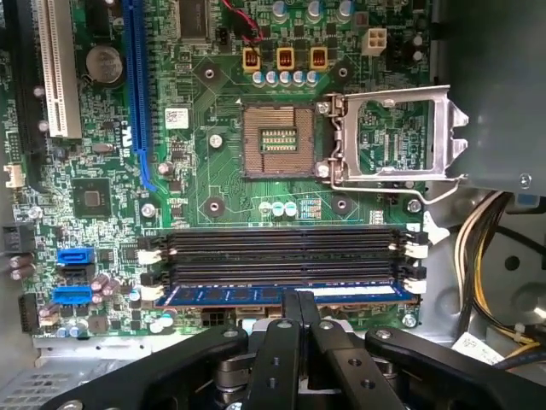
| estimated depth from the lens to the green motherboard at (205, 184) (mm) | 198 |
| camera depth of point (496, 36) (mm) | 149 |
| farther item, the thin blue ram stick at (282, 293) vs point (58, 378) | point (58, 378) |
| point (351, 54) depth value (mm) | 188 |
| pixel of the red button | not in this picture |
